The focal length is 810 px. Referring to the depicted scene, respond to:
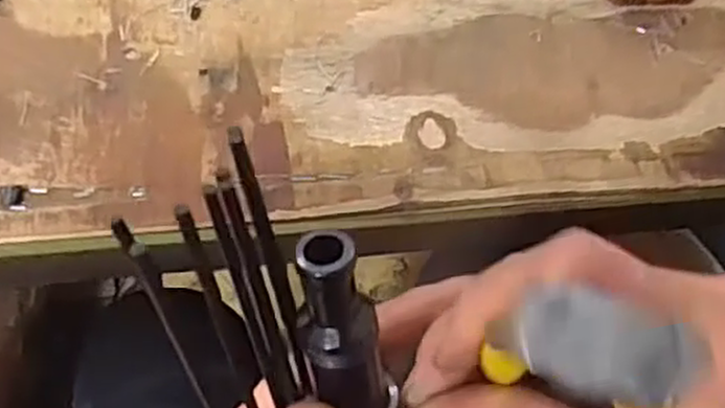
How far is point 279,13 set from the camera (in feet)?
1.482

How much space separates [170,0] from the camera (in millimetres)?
453

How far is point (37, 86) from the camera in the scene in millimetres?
427

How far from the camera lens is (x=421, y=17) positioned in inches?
17.76

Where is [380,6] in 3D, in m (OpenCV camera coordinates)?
(0.011, -0.106, 0.453)

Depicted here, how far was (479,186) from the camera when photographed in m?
0.402

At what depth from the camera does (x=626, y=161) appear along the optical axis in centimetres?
40.7

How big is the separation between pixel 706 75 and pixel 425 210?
0.172m

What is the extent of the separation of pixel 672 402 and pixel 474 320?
0.050 metres

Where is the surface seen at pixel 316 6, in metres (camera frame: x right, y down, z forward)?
(-0.023, -0.105, 0.454)

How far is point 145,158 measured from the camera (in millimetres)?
409

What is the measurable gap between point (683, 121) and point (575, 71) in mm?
62

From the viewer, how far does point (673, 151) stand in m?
0.409

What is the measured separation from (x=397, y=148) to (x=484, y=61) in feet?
0.240

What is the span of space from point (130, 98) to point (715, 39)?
1.022ft

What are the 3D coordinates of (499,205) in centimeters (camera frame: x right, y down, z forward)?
(6.9, 0.1, 40.0)

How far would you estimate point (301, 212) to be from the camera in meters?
0.397
